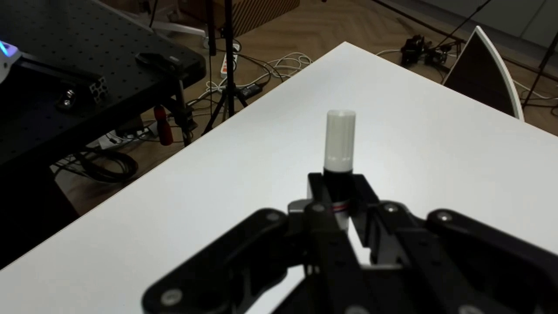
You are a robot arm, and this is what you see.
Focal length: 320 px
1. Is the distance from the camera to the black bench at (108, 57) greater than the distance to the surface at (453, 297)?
Yes.
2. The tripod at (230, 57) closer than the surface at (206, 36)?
Yes.
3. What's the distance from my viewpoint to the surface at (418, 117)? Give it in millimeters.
The camera is 588mm from the surface at (418, 117).
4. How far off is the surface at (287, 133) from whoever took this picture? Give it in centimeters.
52.7cm or so.
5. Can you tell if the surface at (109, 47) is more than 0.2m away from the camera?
Yes.
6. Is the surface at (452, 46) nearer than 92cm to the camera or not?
No.
